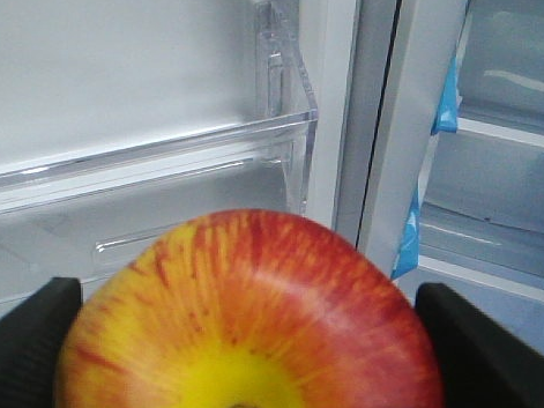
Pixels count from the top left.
(1) What distance separates the surface at <157, 357> from the camera? I need it in cm. A rough figure will do. Reply in plain English.
Solution: Its depth is about 9 centimeters.
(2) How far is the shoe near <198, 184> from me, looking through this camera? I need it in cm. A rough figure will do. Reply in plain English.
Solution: I can't tell, because I don't see any shoe.
(3) Tell me the distance from the viewpoint to the surface at <87, 379>. I need it in cm. A rough figure will do. Reply in plain English.
Solution: I'd estimate 9 centimeters.
